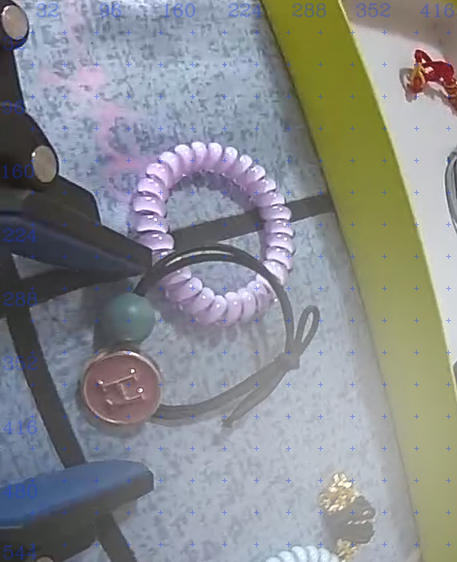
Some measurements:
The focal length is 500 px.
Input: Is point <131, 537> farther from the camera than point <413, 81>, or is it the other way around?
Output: point <413, 81>
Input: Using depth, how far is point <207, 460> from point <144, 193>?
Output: roughly 75 mm
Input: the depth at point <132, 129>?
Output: roughly 134 mm
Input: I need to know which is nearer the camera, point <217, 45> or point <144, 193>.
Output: point <144, 193>
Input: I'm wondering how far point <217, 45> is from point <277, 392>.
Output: roughly 117 mm
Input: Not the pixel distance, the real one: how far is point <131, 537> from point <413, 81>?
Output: roughly 218 mm
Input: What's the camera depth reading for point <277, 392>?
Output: roughly 149 mm
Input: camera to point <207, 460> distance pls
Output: roughly 132 mm
